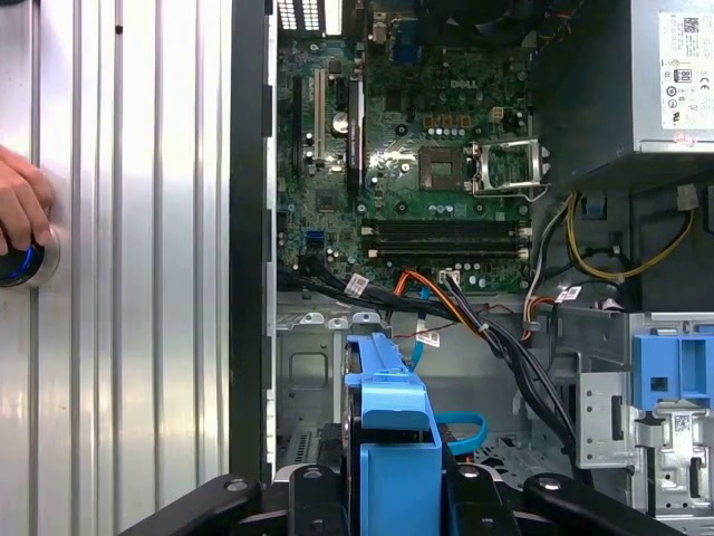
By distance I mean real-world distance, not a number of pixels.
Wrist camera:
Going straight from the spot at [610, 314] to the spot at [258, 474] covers 25 cm.
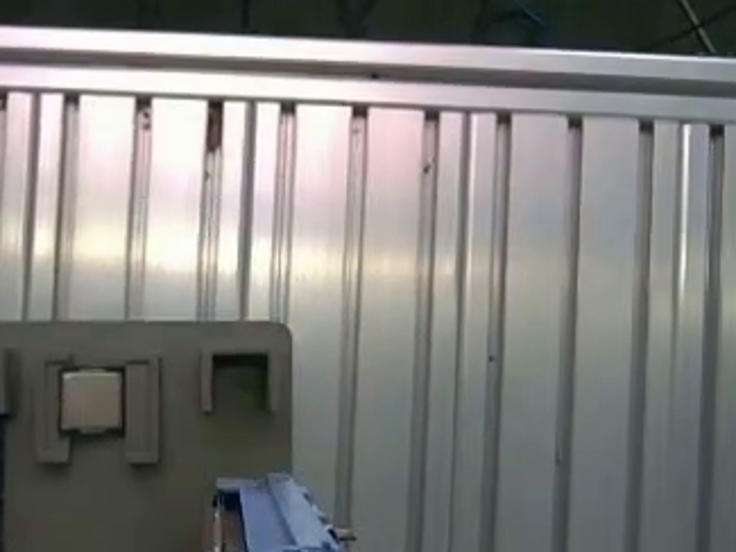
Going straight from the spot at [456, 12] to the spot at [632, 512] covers 106 cm.
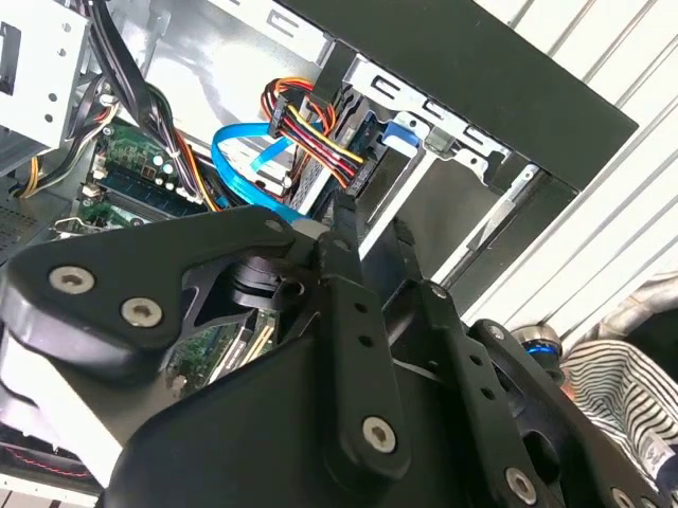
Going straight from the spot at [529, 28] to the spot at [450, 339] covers 32 cm.
